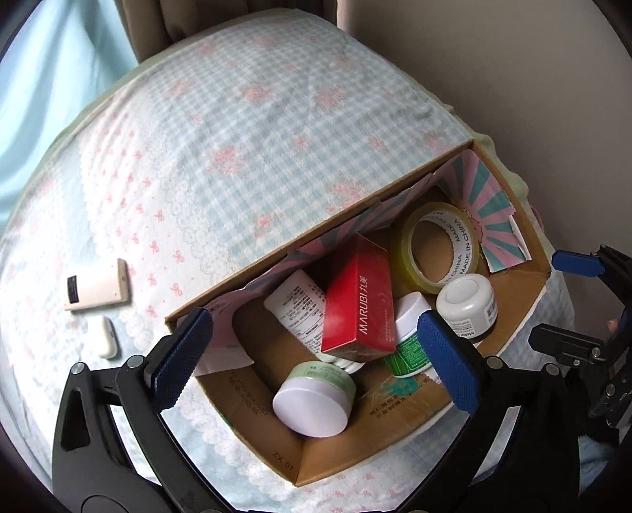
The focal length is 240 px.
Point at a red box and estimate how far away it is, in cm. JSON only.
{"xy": [358, 332], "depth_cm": 15.4}
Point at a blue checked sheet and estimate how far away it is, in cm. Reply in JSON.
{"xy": [251, 134], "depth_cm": 28.5}
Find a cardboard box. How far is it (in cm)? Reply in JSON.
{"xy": [389, 408], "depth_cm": 16.6}
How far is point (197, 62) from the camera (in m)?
0.323
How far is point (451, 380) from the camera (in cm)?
7.1
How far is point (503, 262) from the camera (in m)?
0.219
